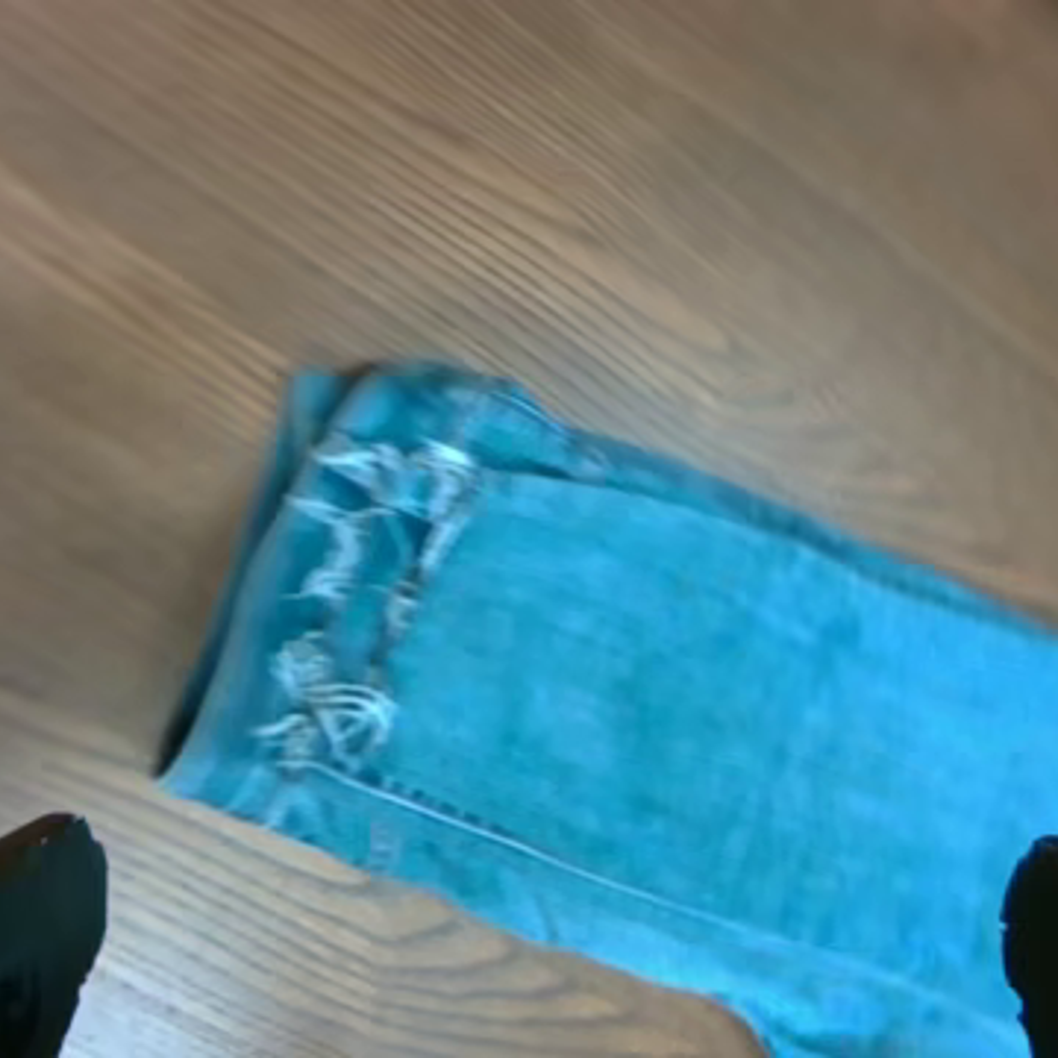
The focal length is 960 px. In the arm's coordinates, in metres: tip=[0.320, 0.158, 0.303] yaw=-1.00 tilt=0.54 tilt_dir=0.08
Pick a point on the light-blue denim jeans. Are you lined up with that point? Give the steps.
Light-blue denim jeans: pixel (621, 706)
Spot straight below the gripper: (353, 627)
Gap right in the image ≈ 0.116 m
Gap up in the image ≈ -0.038 m
Image right, in the arm's axes = (cos(yaw), sin(yaw)) = (cos(-1.00), sin(-1.00)) = (0.540, -0.841)
Image up, in the arm's axes = (-sin(yaw), cos(yaw)) = (0.841, 0.540)
Move = gap right × image right + gap up × image up = 0.116 × (0.540, -0.841) + (-0.038) × (0.841, 0.540) = (0.031, -0.118) m
Goal = tip + move = (0.320, 0.158) + (0.031, -0.118) = (0.351, 0.040) m
Distance to move = √(0.031² + (-0.118)²) = 0.122 m
Lined up (within 0.02 m)? 0.122 ≥ 0.02, so no
